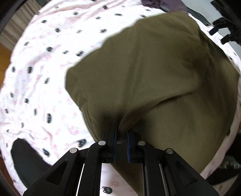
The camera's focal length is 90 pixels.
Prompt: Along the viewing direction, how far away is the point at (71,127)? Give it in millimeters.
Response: Approximately 222 millimeters.

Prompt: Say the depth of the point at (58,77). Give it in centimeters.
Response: Maybe 27.9 centimeters.

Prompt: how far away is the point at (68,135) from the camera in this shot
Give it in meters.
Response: Around 0.216 meters.

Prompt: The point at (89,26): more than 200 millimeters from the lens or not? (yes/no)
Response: yes

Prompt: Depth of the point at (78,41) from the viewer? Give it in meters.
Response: It's 0.311 meters away.

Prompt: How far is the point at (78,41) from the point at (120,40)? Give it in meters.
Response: Looks like 0.235 meters.

